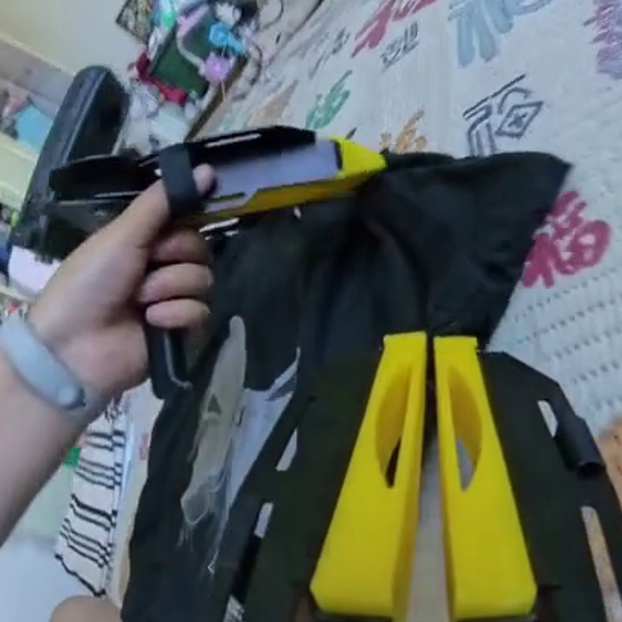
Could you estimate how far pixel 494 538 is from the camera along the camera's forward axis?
0.195 feet

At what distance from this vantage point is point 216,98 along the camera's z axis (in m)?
1.973

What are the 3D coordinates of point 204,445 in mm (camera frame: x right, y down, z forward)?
(-139, 163, 523)

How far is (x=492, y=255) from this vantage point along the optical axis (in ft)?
0.673

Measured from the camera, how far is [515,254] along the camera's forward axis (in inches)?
7.87

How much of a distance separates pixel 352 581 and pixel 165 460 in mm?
644

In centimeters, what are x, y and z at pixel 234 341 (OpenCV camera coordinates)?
(-9.5, 3.6, 53.0)

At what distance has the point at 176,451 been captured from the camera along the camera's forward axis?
0.604 metres

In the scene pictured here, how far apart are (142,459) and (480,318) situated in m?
0.798

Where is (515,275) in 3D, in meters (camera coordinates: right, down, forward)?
(0.102, -0.019, 0.198)

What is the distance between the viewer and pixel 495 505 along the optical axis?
0.064 metres

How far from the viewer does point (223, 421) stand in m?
0.492

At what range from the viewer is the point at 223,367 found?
53.9cm

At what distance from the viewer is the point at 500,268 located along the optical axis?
0.202m
